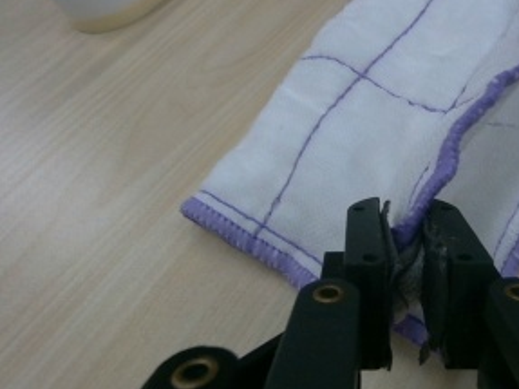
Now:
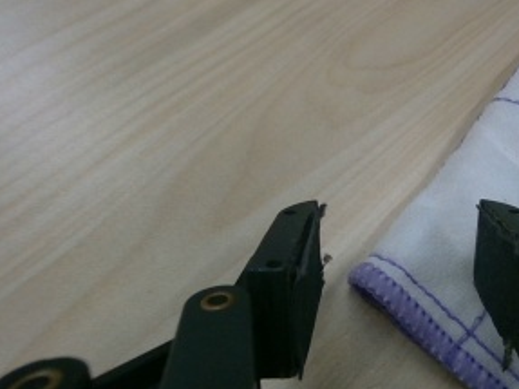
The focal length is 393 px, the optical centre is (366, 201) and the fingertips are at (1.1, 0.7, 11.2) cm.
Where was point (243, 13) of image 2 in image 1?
[126, 54]
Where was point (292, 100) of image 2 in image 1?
[159, 106]
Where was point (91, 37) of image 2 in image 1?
[15, 99]
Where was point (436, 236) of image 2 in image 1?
[236, 166]
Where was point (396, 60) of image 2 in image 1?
[238, 57]
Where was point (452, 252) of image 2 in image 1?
[245, 174]
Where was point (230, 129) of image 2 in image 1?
[113, 137]
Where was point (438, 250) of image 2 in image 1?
[236, 175]
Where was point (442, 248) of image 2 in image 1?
[238, 173]
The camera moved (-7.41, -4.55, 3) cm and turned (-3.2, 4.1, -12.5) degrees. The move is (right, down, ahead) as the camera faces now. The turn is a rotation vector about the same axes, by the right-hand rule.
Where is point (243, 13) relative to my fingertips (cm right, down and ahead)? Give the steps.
In image 1: (126, 54)
Lens distortion: small
Corrected for the turn = (126, 54) rotated by (3.2, -4.1, 12.5) degrees = (122, -35)
Disparity in x = 122 - 243 = -121 px
Pixels from centre = 122 - 366 = -244 px
Depth = (focal length · move right - pixels from centre · move ahead) / disparity = (393 · (-7.41) - (-244) · 3) / (-121) = (-2912.13 - (-732)) / (-121) = -2180.13 / (-121) = 18.0 cm
Right of the camera = (x - centre x) · depth / focal length = (243 - 366) · 18.0 / 393 = -5.6 cm
Down from the camera = (y - centre y) · depth / focal length = (13 - 201) · 18.0 / 393 = -8.6 cm
From the fingertips = (right, down, depth) - fingertips = (-5.6, -8.6, 18.0) - (1.1, 0.7, 11.2) = (-6.7, -9.3, 6.8) cm
If I closed now, would that point be between the fingertips? no
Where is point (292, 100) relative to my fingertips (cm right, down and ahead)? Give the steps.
In image 1: (159, 106)
Lens distortion: small
Corrected for the turn = (159, 106) rotated by (3.2, -4.1, 12.5) degrees = (147, 30)
Disparity in x = 147 - 292 = -145 px
Pixels from centre = 147 - 366 = -219 px
Depth = (focal length · move right - pixels from centre · move ahead) / disparity = (393 · (-7.41) - (-219) · 3) / (-145) = (-2912.13 - (-657)) / (-145) = -2255.13 / (-145) = 15.6 cm
Right of the camera = (x - centre x) · depth / focal length = (292 - 366) · 15.6 / 393 = -2.9 cm
Down from the camera = (y - centre y) · depth / focal length = (100 - 201) · 15.6 / 393 = -4.0 cm
From the fingertips = (right, down, depth) - fingertips = (-2.9, -4.0, 15.6) - (1.1, 0.7, 11.2) = (-4.0, -4.7, 4.4) cm
If I closed now, would that point be between the fingertips? no
